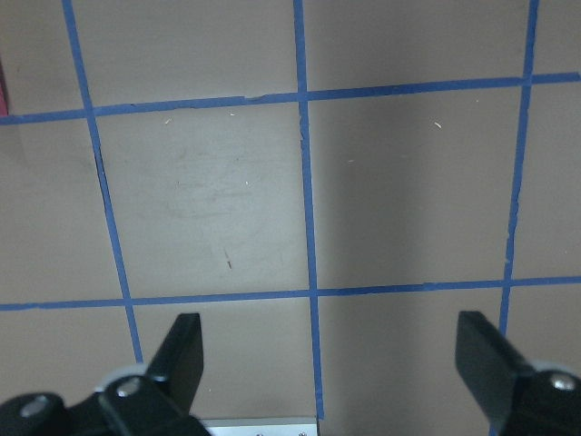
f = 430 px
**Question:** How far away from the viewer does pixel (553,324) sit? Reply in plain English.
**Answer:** About 54.2 centimetres.

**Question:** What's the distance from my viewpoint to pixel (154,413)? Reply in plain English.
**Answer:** Its depth is about 8.7 centimetres.

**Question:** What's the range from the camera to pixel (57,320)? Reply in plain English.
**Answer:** The camera is 55.6 centimetres from pixel (57,320).

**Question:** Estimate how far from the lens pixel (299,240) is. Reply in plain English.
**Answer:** Roughly 51.4 centimetres.

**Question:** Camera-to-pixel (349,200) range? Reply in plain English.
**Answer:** 49.7 centimetres from the camera.

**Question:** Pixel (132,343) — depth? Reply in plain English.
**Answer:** About 56.4 centimetres.

